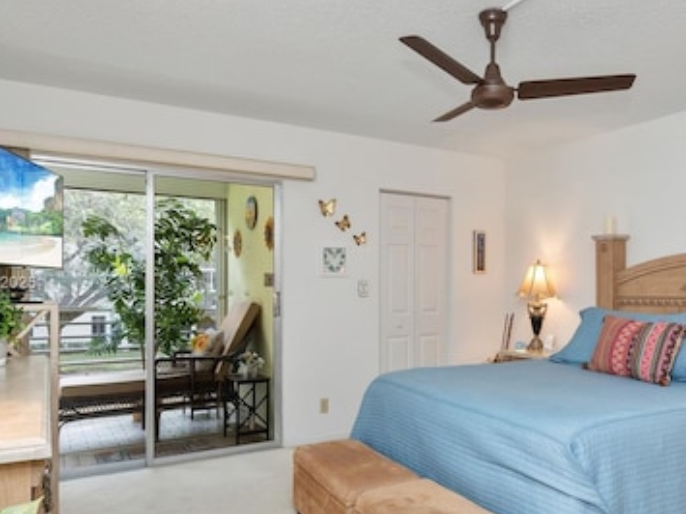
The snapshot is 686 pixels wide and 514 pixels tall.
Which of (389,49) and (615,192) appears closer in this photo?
(389,49)

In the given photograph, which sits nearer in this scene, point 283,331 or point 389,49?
point 389,49

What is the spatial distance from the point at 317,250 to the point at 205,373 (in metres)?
1.29

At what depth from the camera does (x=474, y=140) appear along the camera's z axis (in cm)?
486

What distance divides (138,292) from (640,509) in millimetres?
3489

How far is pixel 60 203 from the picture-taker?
3.52 m

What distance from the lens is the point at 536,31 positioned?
2.76m

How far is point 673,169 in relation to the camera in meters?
3.95

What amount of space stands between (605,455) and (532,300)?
3.04 meters

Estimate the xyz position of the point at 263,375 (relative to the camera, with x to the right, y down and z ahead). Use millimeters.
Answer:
(-614, 957, 4771)

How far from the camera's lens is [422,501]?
2.26 meters

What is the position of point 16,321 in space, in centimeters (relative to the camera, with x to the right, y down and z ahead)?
(-132, 27, 258)

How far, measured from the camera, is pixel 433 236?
17.4 feet

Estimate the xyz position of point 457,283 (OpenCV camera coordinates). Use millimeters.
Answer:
(1060, 244, 5327)

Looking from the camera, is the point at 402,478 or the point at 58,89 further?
the point at 58,89

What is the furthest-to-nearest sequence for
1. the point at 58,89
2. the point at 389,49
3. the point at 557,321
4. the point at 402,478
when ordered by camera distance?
the point at 557,321 → the point at 58,89 → the point at 389,49 → the point at 402,478

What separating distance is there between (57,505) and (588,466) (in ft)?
8.32

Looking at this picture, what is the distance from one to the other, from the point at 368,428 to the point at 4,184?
220 cm

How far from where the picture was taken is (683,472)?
2204 millimetres

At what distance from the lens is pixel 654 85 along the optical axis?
342 centimetres

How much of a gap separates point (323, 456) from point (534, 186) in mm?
3339

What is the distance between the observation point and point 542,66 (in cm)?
316

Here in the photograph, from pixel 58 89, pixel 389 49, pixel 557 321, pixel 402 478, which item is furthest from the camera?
pixel 557 321
